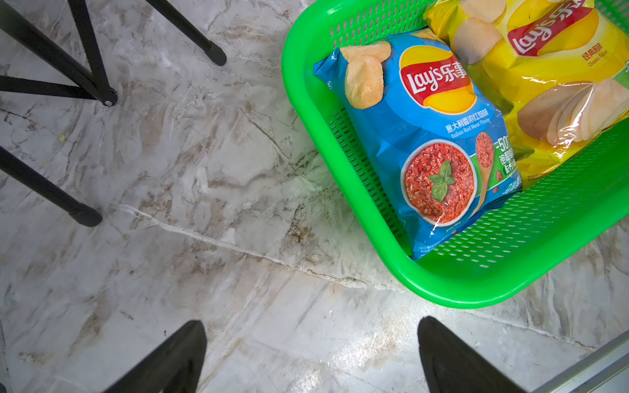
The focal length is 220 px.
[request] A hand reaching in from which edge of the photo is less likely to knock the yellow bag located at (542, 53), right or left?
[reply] left
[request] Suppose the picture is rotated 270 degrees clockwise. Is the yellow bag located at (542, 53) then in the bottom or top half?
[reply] top
